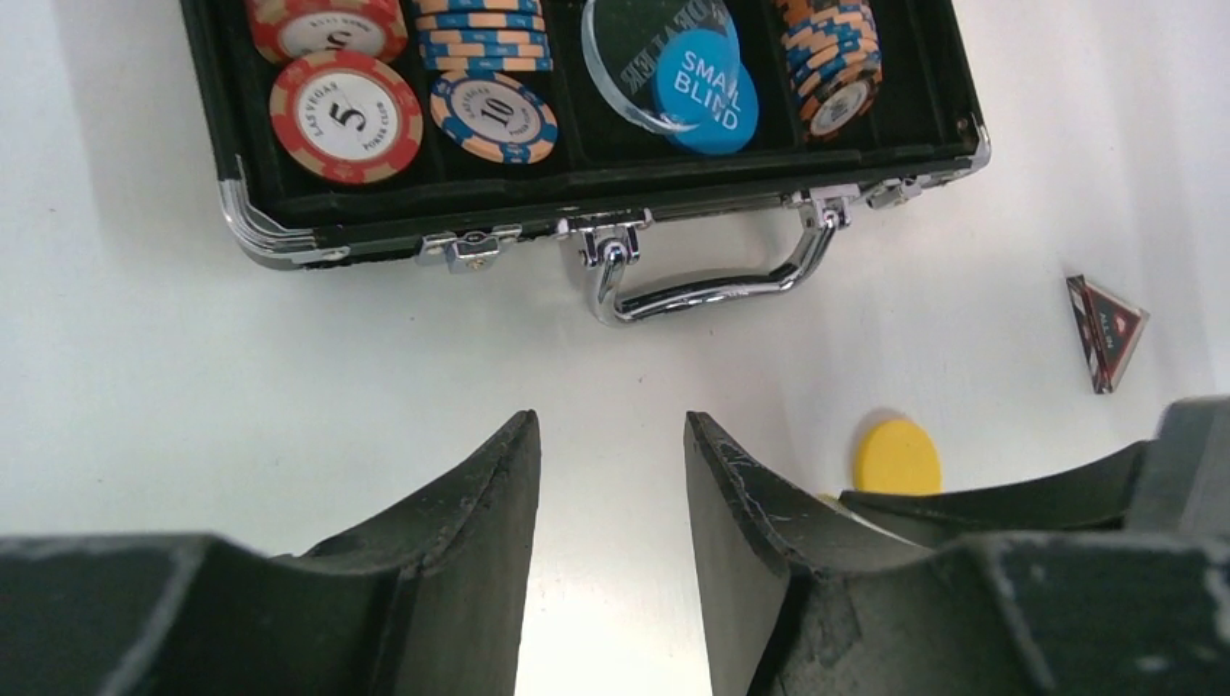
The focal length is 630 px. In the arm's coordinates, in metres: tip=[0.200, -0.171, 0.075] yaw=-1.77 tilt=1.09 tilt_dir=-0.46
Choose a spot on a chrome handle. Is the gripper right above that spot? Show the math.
Chrome handle: pixel (612, 253)
Where the gripper would land: (523, 430)
Gap right in the image ~ 0.018 m
Gap up in the image ~ 0.055 m
Image right, in the arm's axes = (cos(yaw), sin(yaw)) = (cos(-1.77), sin(-1.77)) = (-0.198, -0.980)
Image up, in the arm's axes = (-sin(yaw), cos(yaw)) = (0.980, -0.198)
Move = gap right * image right + gap up * image up = 0.018 * (-0.198, -0.980) + 0.055 * (0.980, -0.198) = (0.050, -0.029) m
Goal = tip + move = (0.200, -0.171) + (0.050, -0.029) = (0.250, -0.200) m
Distance to move = sqrt(0.050**2 + (-0.029)**2) = 0.058 m
Lined up (within 0.02 m)? 0.058 >= 0.02, so no
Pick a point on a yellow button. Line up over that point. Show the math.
Yellow button: pixel (898, 470)
Where the gripper would land: (523, 430)
Gap right in the image ~ 0.172 m
Gap up in the image ~ -0.018 m
Image right, in the arm's axes = (cos(yaw), sin(yaw)) = (cos(-1.77), sin(-1.77)) = (-0.198, -0.980)
Image up, in the arm's axes = (-sin(yaw), cos(yaw)) = (0.980, -0.198)
Move = gap right * image right + gap up * image up = 0.172 * (-0.198, -0.980) + (-0.018) * (0.980, -0.198) = (-0.052, -0.165) m
Goal = tip + move = (0.200, -0.171) + (-0.052, -0.165) = (0.148, -0.336) m
Distance to move = sqrt((-0.052)**2 + (-0.165)**2) = 0.173 m
Lined up to begin with (within 0.02 m)? 0.173 >= 0.02, so no
